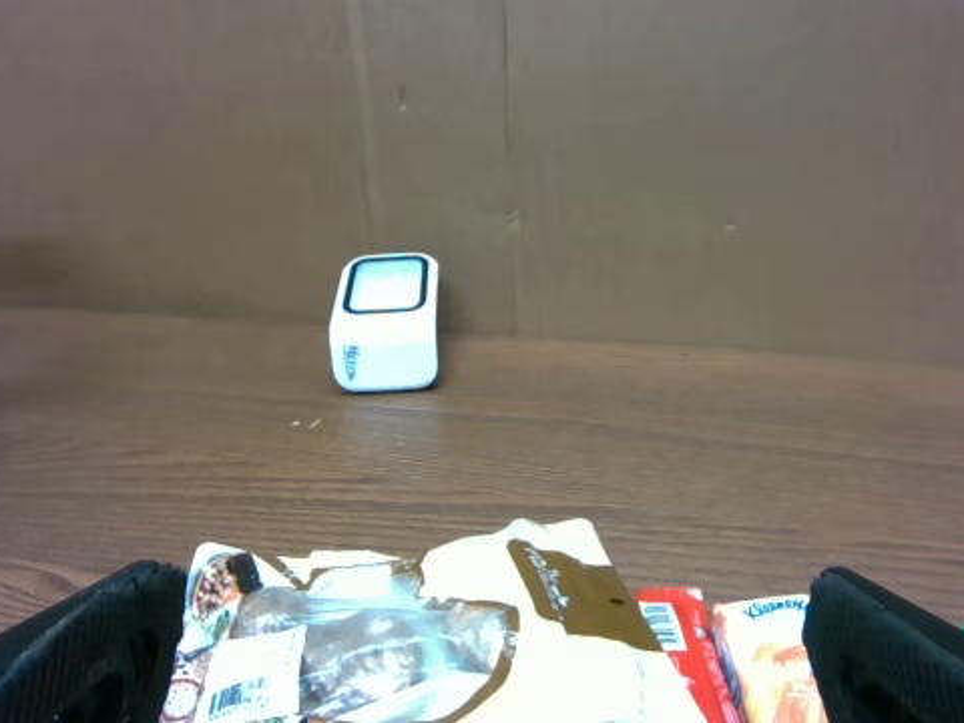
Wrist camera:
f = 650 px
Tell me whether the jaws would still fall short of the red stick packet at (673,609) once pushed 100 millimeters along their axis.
Yep.
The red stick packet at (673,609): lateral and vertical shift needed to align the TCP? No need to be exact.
Right by 86 millimeters; down by 173 millimeters.
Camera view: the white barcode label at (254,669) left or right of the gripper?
Left.
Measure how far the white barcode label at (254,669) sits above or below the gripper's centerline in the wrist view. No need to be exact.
Down by 151 millimeters.
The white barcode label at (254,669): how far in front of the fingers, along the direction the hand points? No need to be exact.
112 millimeters.
